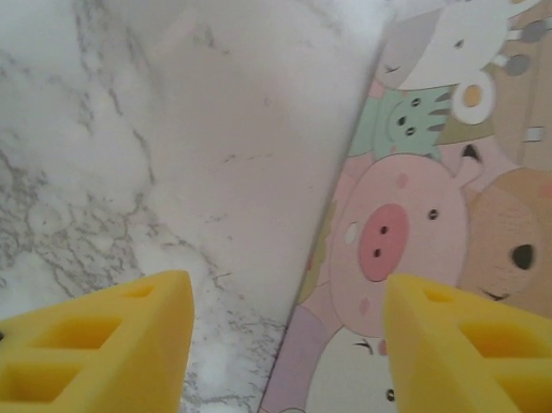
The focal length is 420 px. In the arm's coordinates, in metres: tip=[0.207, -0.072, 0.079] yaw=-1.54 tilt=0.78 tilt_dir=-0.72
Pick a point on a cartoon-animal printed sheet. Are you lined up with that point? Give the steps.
Cartoon-animal printed sheet: at (483, 183)
Spot straight below the gripper: (184, 249)
Offset right in the picture ≈ 0.072 m
Offset up in the picture ≈ 0.026 m
Picture right, in the arm's axes = (cos(yaw), sin(yaw)) = (cos(-1.54), sin(-1.54)) = (0.031, -1.000)
Picture up, in the arm's axes = (-sin(yaw), cos(yaw)) = (1.000, 0.031)
Move = offset right * picture right + offset up * picture up = 0.072 * (0.031, -1.000) + 0.026 * (1.000, 0.031) = (0.028, -0.071) m
Target = tip + move = (0.207, -0.072) + (0.028, -0.071) = (0.235, -0.143) m
Length of the move = sqrt(0.028^2 + (-0.071)^2) = 0.076 m
Lined up (within 0.02 m)? 0.076 >= 0.02, so no
